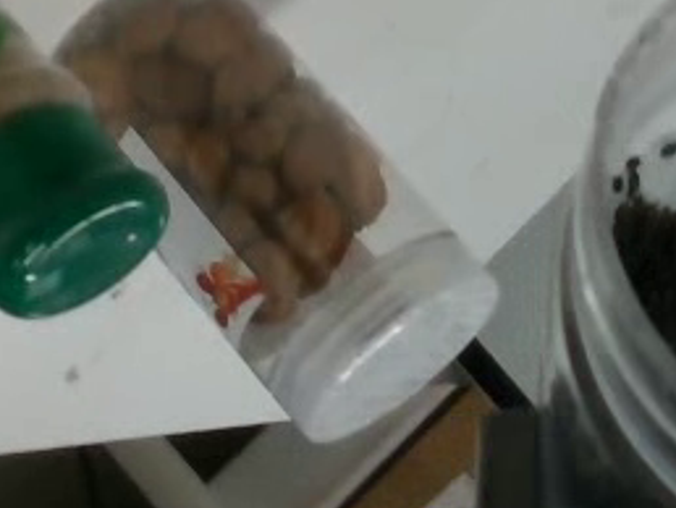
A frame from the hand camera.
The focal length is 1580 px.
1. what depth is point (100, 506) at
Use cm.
roughly 139.2 cm
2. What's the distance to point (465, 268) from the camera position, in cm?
roughly 40.2 cm
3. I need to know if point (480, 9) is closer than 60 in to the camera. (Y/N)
Y
